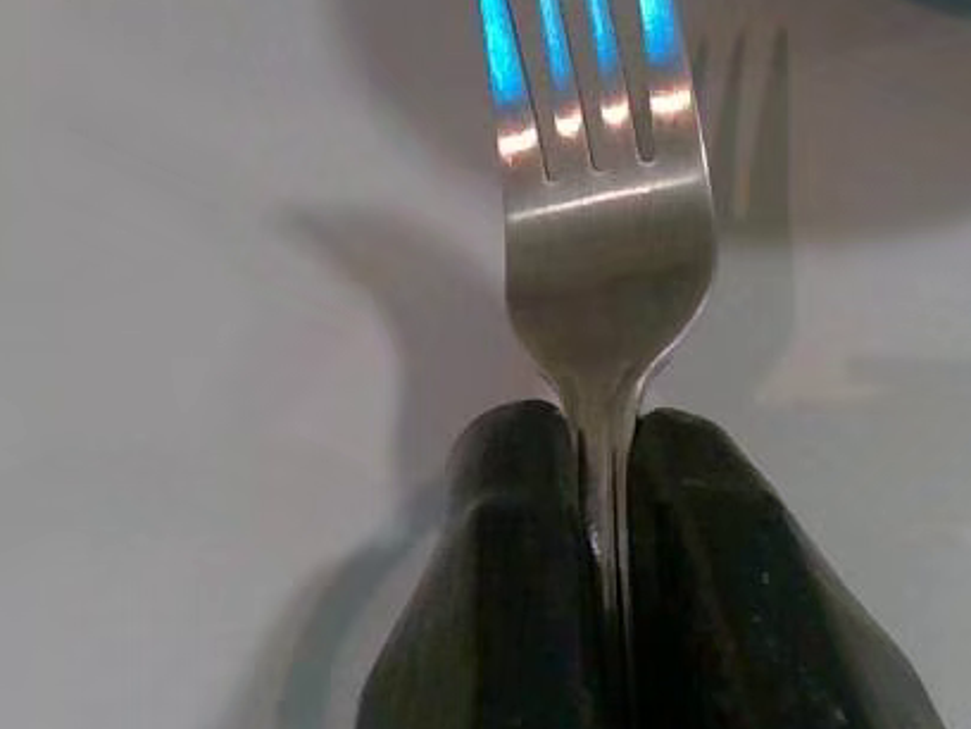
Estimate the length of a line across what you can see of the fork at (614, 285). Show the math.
Physical span ≈ 2.4 cm
Edges: (509, 296), (712, 275)
Span in pixels = sqrt((712 - 509)^2 + (296 - 275)^2) = 204 px
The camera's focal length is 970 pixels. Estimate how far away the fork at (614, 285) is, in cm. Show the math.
Distance from the camera = focal length * physical span / span in pixels = 970 * 2.4 / 204 = 11.4 cm
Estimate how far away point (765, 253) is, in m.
0.132
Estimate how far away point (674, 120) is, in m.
0.120
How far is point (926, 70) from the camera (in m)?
0.148
